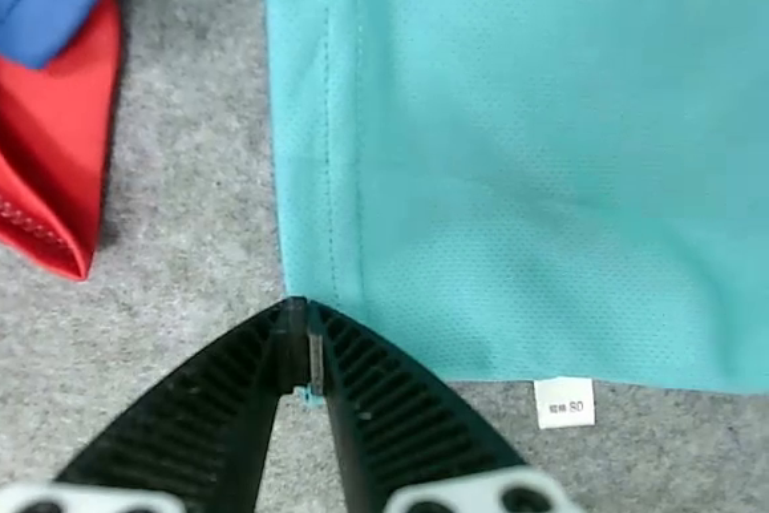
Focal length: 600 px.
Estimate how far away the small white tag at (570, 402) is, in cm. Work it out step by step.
Physical span ~ 1.6 cm
Opposite edges: (536, 405), (594, 400)
Apparent span = sqrt((594 - 536)**2 + (405 - 400)**2) = 58 px
Depth = focal length * physical span / apparent span = 600 * 1.6 / 58 = 16.6 cm
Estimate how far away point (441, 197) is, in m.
0.140
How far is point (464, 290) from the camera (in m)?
0.144
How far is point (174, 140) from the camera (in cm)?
14.2
